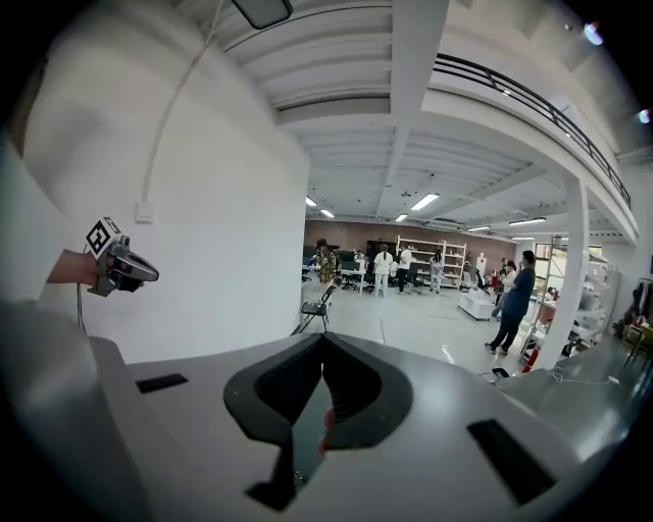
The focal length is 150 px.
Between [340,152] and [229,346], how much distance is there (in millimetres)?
2763

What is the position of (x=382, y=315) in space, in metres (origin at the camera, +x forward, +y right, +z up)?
(3.230, 1.235, -1.240)

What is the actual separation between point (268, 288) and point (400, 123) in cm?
208.7

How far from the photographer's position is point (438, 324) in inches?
107.93

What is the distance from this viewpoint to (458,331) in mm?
2384

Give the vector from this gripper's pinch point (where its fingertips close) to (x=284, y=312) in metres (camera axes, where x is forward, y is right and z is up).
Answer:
(1.858, -0.561, -0.648)

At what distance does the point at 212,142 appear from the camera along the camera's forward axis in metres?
0.711

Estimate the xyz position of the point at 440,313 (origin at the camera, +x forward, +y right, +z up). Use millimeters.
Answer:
(3278, 2868, -1353)

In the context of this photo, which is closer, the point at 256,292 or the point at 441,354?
the point at 256,292

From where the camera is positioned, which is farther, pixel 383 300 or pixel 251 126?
pixel 383 300

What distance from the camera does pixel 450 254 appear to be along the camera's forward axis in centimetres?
483.4

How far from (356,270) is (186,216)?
12.623ft

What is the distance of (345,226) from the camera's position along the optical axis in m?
4.934

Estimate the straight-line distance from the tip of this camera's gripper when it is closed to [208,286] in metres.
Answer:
1.103

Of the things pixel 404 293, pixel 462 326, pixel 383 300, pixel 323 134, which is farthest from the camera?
pixel 404 293

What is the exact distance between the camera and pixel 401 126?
3.654 ft

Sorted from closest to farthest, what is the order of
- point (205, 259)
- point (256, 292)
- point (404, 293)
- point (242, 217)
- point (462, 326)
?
point (205, 259) → point (242, 217) → point (256, 292) → point (462, 326) → point (404, 293)

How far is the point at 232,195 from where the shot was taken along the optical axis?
97.9 centimetres

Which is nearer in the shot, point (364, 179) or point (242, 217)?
point (242, 217)

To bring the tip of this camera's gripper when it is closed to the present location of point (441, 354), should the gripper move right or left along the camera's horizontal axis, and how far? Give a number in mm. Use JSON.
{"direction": "right", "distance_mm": 1768}

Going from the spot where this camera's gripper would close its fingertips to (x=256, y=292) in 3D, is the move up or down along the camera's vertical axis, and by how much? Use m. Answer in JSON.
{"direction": "down", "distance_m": 0.253}

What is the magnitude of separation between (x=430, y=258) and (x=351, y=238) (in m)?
3.085

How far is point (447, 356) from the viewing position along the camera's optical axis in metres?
1.766

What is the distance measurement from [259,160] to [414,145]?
191.8 cm

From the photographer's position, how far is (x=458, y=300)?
4119 millimetres

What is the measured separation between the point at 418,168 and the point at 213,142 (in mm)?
2795

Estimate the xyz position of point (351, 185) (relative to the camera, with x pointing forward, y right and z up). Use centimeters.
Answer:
(308.1, 52.7, 160.3)
